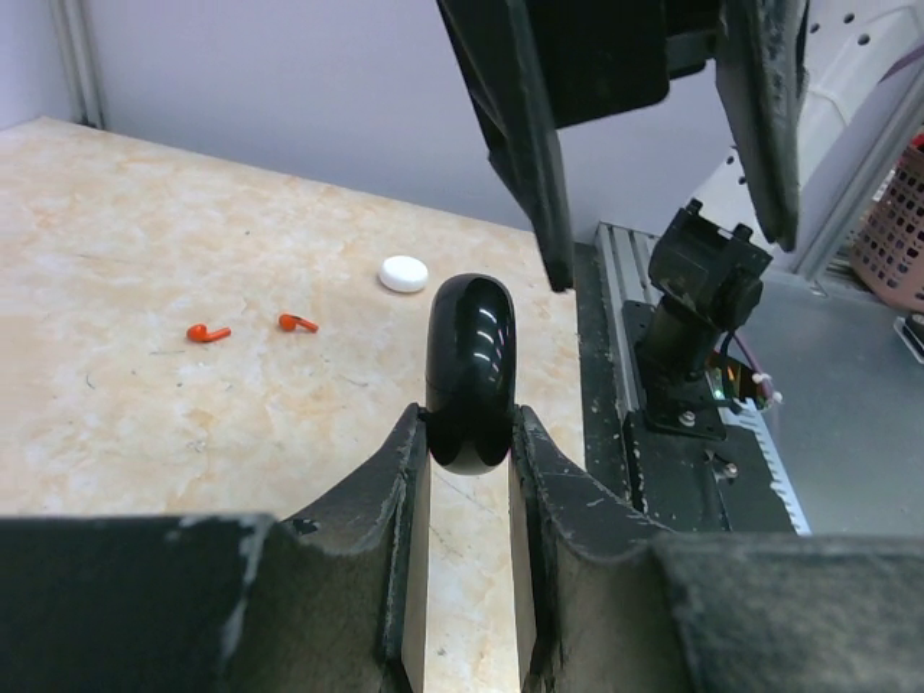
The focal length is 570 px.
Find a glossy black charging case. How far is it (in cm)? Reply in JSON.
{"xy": [469, 368], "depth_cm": 12.1}
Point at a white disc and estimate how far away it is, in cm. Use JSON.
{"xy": [404, 273], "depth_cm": 55.5}
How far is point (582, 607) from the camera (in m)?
0.060
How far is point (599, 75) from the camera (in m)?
0.171
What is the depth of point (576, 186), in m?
0.769
